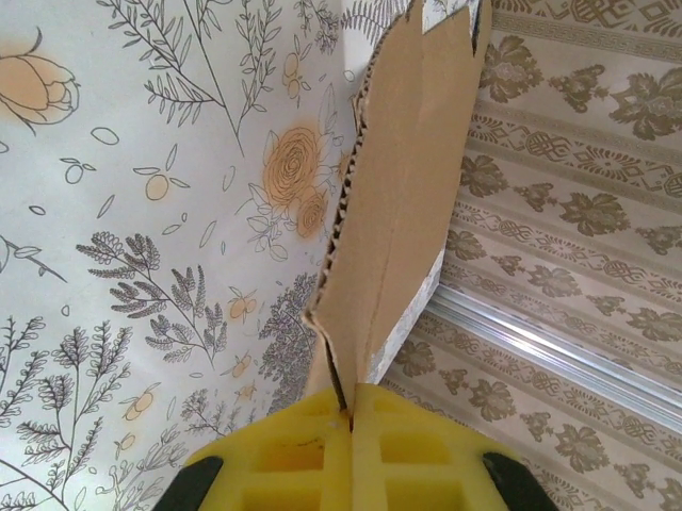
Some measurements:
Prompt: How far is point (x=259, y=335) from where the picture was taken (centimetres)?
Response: 24.7 centimetres

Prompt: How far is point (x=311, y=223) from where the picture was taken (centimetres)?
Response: 24.5 centimetres

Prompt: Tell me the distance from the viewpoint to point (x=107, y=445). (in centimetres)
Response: 17.2 centimetres

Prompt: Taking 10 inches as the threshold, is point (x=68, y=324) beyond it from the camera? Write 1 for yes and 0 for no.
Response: 0

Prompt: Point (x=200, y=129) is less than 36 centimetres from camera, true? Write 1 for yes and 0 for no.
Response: 1

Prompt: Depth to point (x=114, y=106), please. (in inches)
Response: 4.6 inches

